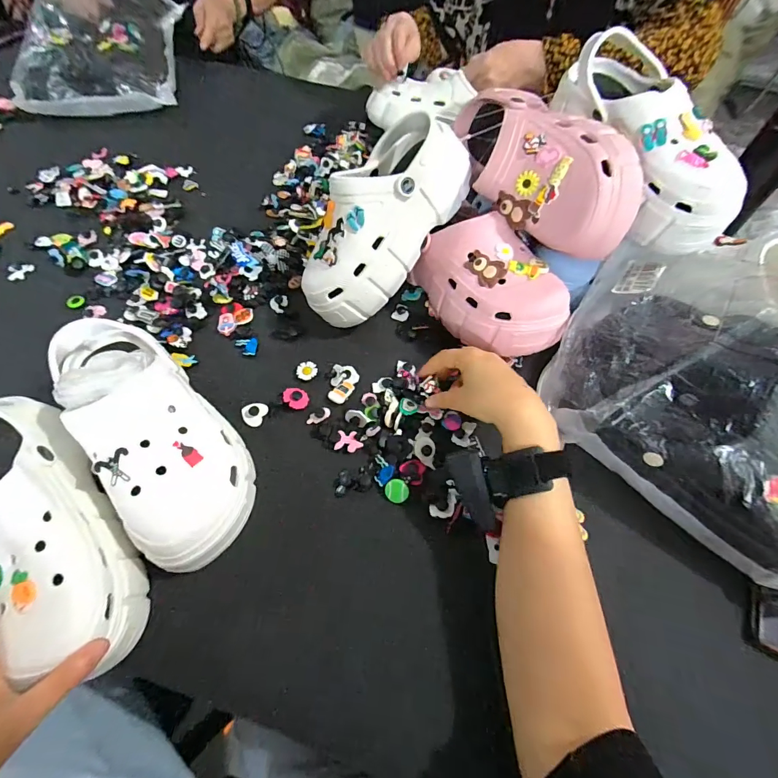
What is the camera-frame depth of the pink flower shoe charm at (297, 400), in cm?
44.0
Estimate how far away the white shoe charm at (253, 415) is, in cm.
43.3
